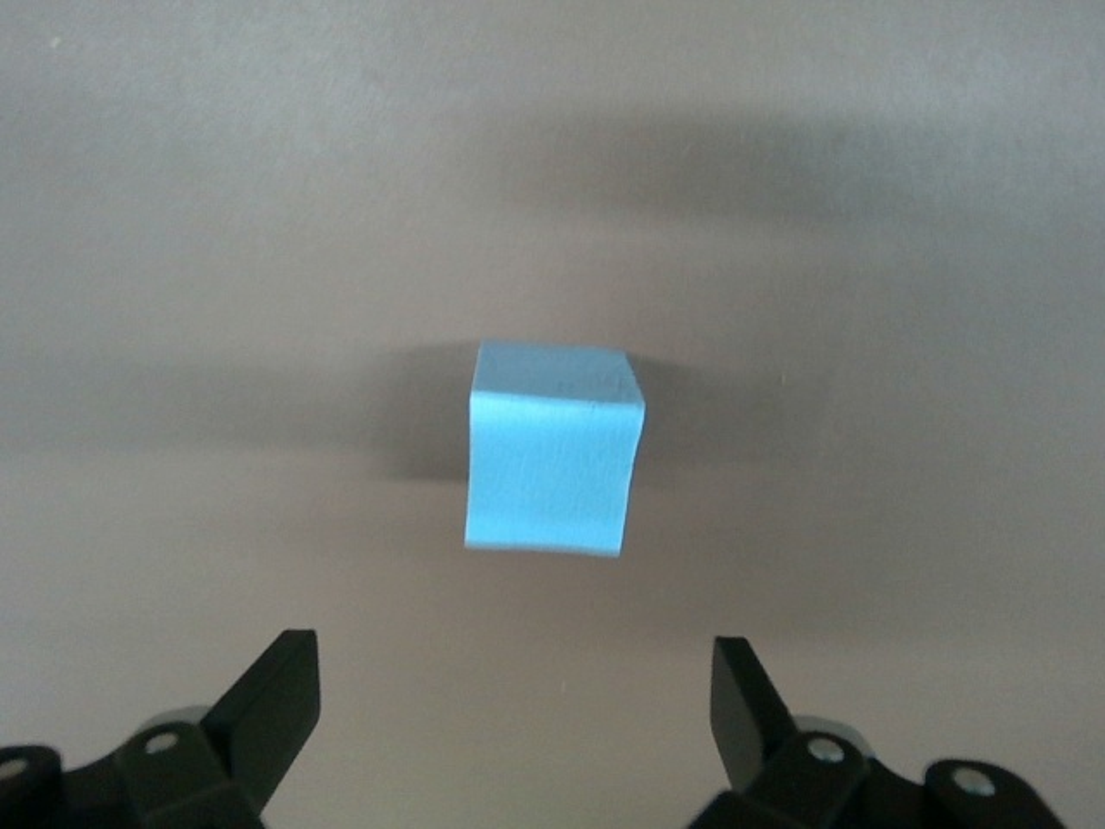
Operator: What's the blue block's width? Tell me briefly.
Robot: Close to 2.2in.
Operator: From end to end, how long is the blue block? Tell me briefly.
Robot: I'd guess 3.1in.
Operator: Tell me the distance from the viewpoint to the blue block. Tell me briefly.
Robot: About 8.6in.
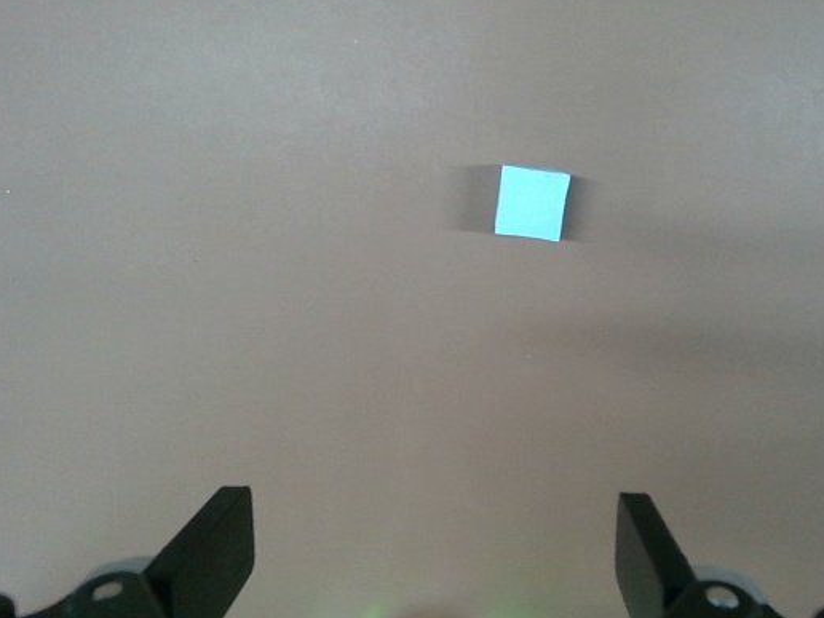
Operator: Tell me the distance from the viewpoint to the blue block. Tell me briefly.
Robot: About 21.2in.
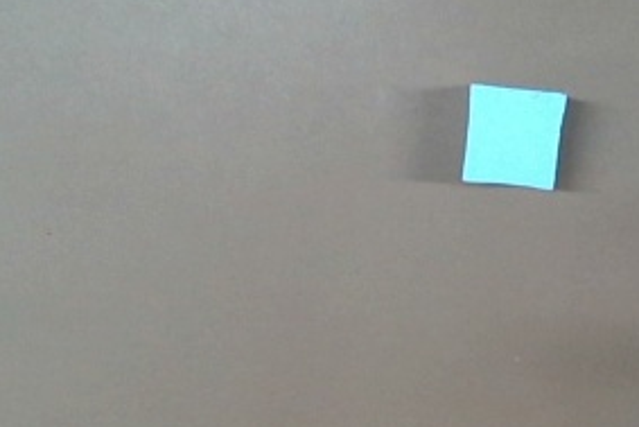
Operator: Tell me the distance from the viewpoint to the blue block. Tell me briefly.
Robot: About 21.2in.
